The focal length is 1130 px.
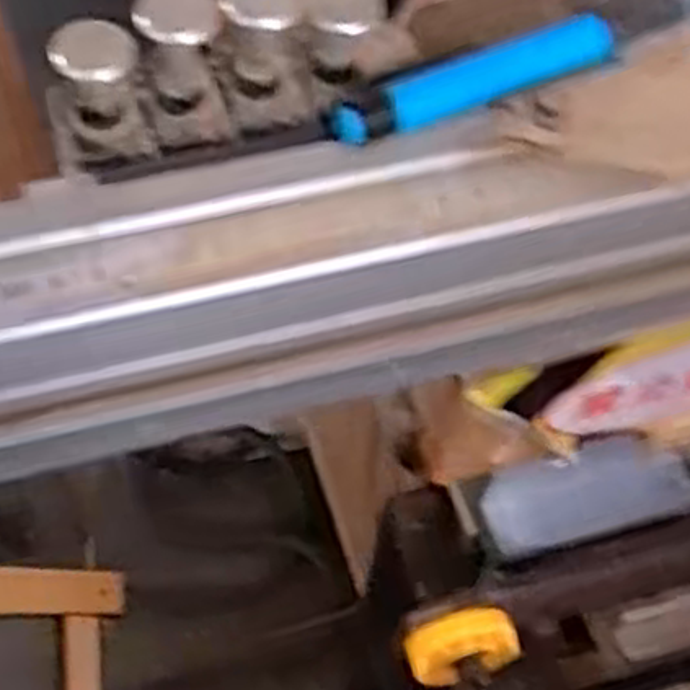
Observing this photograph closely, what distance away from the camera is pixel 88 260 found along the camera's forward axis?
278 mm

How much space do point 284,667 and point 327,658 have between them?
0.062m

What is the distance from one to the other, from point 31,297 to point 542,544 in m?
0.320

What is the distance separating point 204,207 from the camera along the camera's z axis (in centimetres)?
28.4

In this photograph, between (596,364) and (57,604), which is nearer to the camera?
(596,364)

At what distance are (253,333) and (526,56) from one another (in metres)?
0.103

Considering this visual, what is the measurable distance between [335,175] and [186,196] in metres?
0.038

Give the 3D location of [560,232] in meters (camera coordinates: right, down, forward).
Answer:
(0.058, -0.030, 0.312)

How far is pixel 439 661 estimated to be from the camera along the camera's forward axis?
501 millimetres

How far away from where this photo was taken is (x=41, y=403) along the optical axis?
314 mm

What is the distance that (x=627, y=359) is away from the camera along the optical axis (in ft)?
1.276

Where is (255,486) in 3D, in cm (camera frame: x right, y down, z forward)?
(-13.4, 21.1, 166.8)

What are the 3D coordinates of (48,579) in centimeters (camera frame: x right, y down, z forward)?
(-18.1, 14.3, 67.5)

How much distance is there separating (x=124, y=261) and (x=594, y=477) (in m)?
0.311

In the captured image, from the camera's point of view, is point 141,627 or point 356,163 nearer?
point 356,163

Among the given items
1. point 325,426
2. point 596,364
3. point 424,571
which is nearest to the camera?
point 596,364

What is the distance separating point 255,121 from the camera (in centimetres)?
29.6

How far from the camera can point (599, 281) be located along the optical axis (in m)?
0.343

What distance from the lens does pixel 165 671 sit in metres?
1.547

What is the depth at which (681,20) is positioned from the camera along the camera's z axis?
1.081 feet

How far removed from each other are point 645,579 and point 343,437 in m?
1.251

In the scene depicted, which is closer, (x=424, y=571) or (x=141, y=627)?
(x=424, y=571)

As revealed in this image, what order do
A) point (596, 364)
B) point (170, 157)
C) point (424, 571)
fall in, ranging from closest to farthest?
point (170, 157) → point (596, 364) → point (424, 571)
